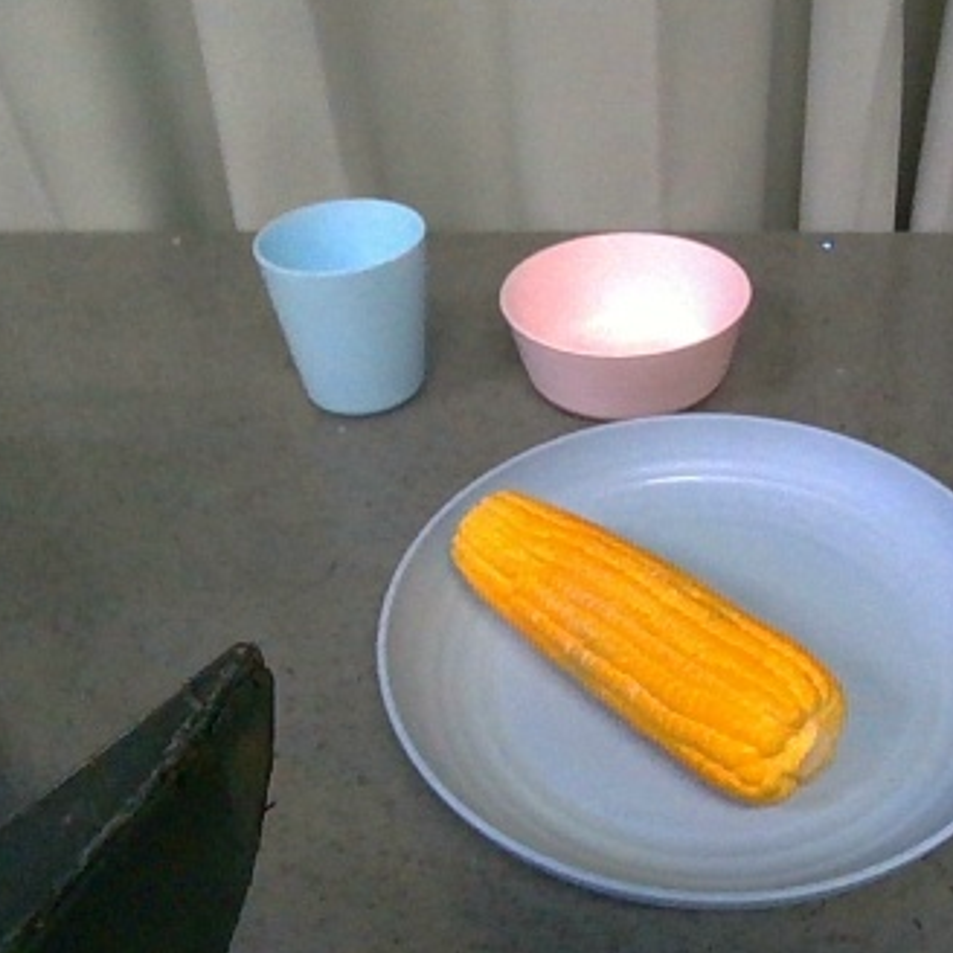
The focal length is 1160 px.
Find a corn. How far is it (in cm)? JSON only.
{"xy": [730, 695], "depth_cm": 34.9}
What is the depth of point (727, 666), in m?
0.356
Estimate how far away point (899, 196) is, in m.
0.725
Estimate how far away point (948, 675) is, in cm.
40.5
